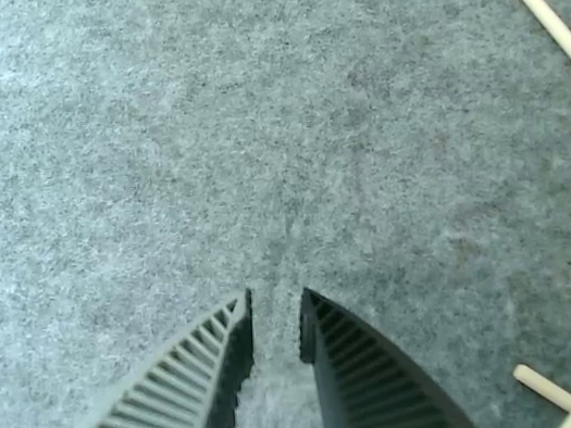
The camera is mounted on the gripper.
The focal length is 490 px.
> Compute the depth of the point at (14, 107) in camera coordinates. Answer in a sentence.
The camera is 0.225m from the point at (14, 107).
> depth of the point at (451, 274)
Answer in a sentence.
That's 0.176m.
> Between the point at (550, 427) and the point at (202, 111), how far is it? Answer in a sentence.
The distance is about 0.174m.
